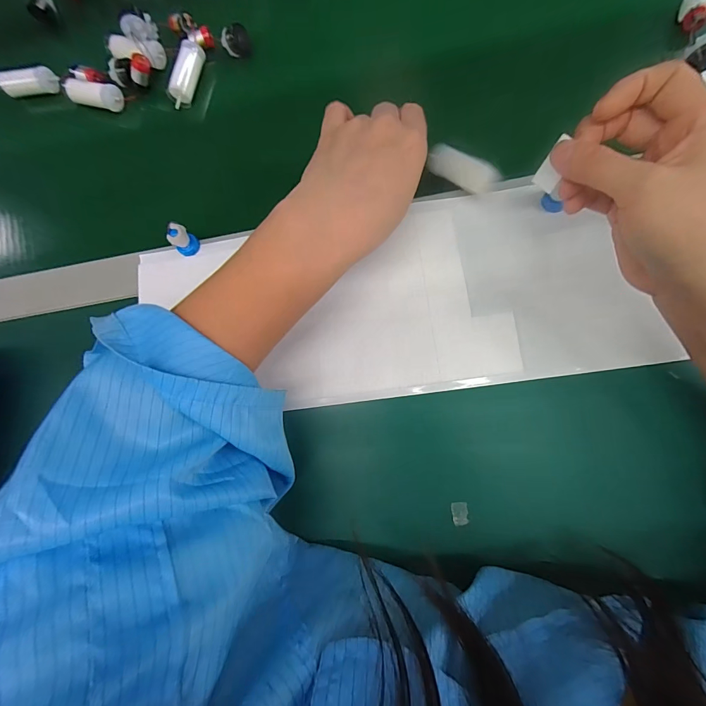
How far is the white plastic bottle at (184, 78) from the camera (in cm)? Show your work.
Endpoints: (197, 43), (175, 108)
Real size: about 6.5 cm
Apparent size = sqrt((197 - 175)^2 + (108 - 43)^2) = 69 px
Focal length: about 360 px
Depth = focal length * real size / apparent size = 360 * 6.5 / 69 = 33.9 cm
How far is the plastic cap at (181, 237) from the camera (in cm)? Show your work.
Endpoints: (167, 226), (197, 253)
Real size: about 3.4 cm
Apparent size = sqrt((197 - 167)^2 + (253 - 226)^2) = 40 px
Depth = focal length * real size / apparent size = 360 * 3.4 / 40 = 30.6 cm
